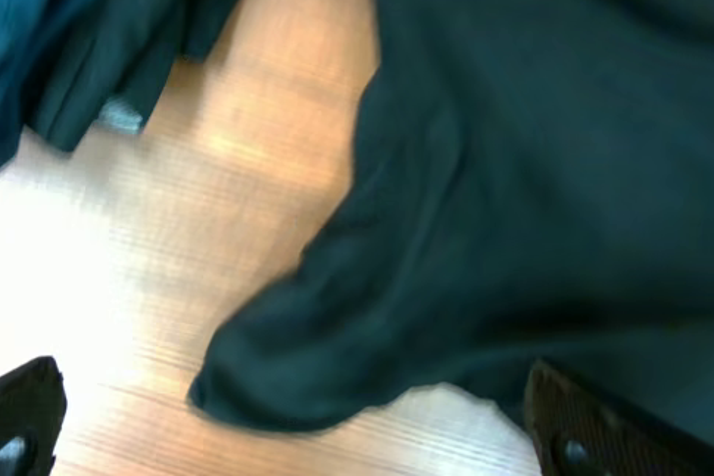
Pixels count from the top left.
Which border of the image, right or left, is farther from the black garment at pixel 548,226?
left
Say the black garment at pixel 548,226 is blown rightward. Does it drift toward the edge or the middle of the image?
the edge
